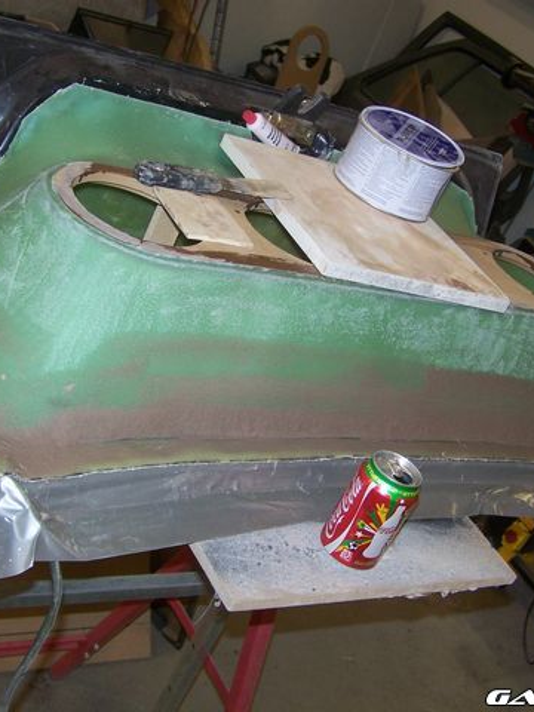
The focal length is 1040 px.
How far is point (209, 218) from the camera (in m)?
1.084
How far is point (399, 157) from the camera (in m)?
1.299
